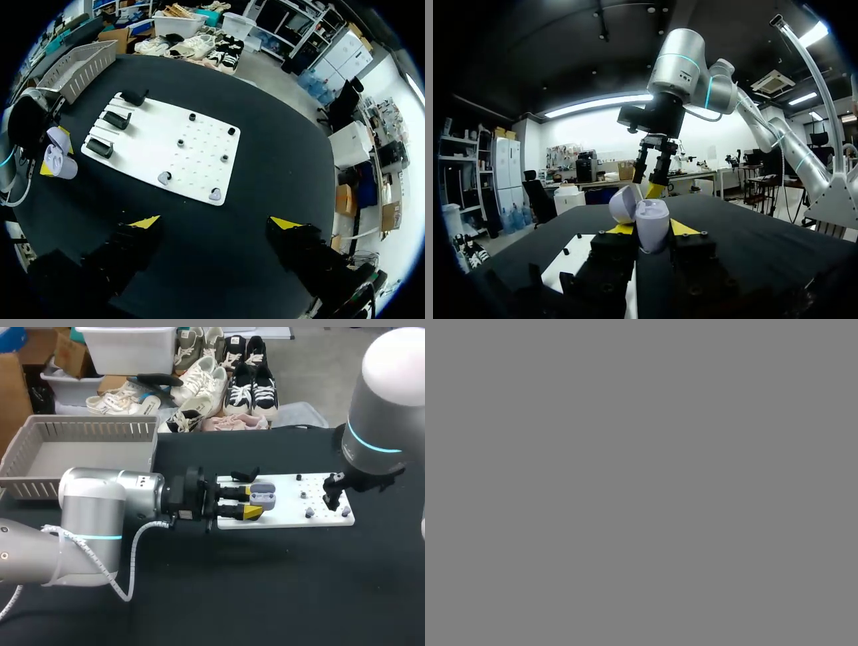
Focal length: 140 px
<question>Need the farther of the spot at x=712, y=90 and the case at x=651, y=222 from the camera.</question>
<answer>The spot at x=712, y=90.</answer>
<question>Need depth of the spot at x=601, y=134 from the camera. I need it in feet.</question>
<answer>Approximately 10.2 ft.</answer>
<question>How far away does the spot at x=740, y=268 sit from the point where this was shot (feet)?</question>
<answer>Approximately 0.5 ft.</answer>
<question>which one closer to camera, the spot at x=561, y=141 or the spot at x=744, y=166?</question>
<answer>The spot at x=744, y=166.</answer>
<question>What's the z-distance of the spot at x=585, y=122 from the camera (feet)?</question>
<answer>Approximately 10.2 ft.</answer>
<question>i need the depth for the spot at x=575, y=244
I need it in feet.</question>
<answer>Approximately 0.8 ft.</answer>
